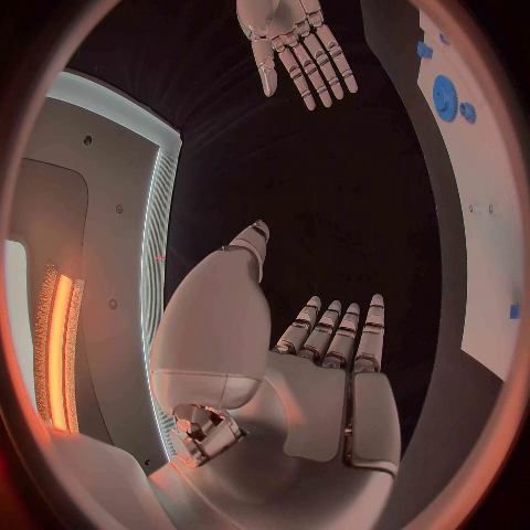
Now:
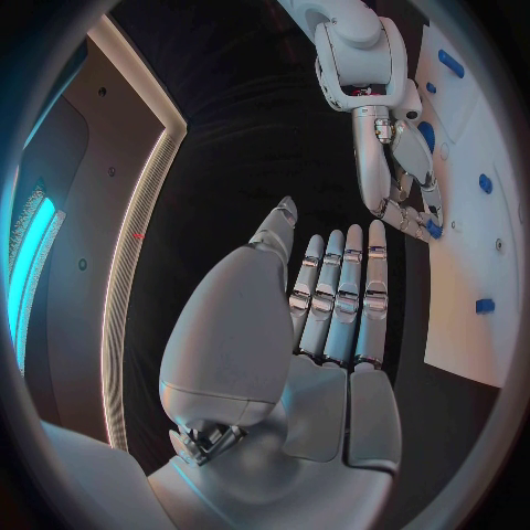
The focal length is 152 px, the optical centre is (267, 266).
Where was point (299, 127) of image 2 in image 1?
[295, 98]
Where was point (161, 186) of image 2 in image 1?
[170, 203]
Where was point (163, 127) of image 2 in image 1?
[157, 146]
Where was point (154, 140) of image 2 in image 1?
[151, 163]
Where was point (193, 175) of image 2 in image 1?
[198, 182]
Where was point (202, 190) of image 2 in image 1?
[211, 195]
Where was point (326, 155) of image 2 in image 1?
[329, 120]
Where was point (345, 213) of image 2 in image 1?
[361, 180]
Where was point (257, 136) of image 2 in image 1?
[253, 122]
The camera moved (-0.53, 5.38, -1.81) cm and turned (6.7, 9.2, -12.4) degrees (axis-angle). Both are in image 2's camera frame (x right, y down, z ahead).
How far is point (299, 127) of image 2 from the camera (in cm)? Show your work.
Match in image 1: (295, 98)
Lens distortion: too large to triangulate
Estimated depth ≈ 82.4 cm
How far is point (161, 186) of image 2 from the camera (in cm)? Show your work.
Match in image 1: (170, 203)
Lens distortion: too large to triangulate
Estimated depth ≈ 111.8 cm
